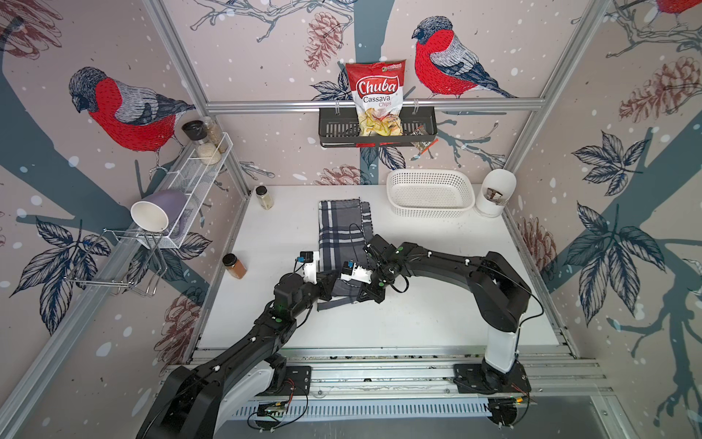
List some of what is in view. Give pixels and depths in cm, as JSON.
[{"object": "white plastic basket", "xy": [410, 193], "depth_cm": 121.0}, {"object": "white round container", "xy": [497, 187], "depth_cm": 106.8}, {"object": "small jar pale contents", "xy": [265, 201], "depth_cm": 113.0}]
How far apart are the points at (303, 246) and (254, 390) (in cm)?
51.8
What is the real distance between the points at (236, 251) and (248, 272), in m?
0.125
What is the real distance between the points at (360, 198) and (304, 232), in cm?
28.4
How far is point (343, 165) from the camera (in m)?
1.205
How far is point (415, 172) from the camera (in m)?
1.207
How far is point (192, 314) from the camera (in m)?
0.894
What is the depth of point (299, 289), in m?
0.654
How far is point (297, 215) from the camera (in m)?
1.132
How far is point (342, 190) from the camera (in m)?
1.250
